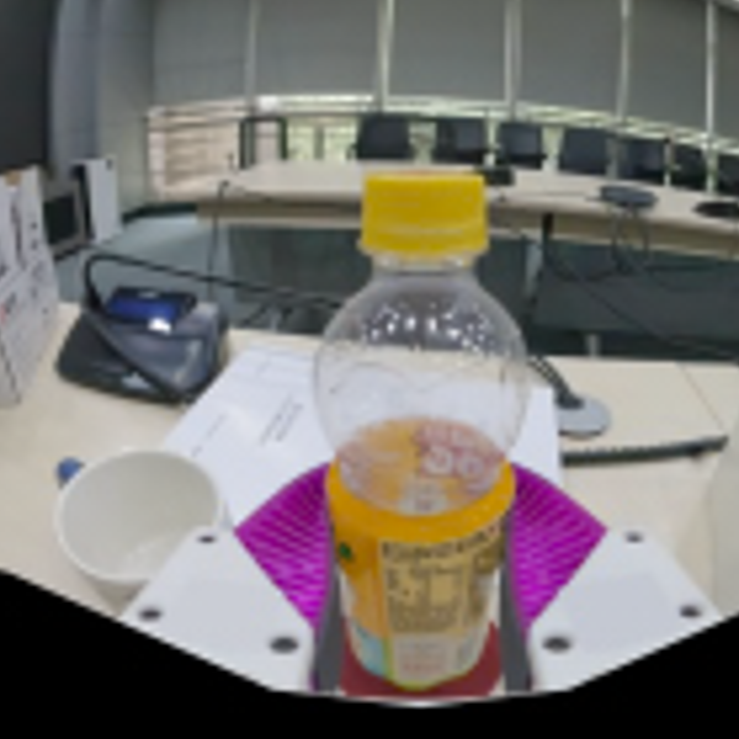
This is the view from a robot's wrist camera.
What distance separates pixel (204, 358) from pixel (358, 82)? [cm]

Around 467.5 centimetres, point to point.

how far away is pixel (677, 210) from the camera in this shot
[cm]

Somewhere near 132.4 centimetres.

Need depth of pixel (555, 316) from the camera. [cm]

It's about 178.5 centimetres away.

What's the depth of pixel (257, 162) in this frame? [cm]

444.7 centimetres from the camera.

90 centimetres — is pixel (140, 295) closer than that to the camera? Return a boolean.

true

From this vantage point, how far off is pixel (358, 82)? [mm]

Estimated at 4105 millimetres.

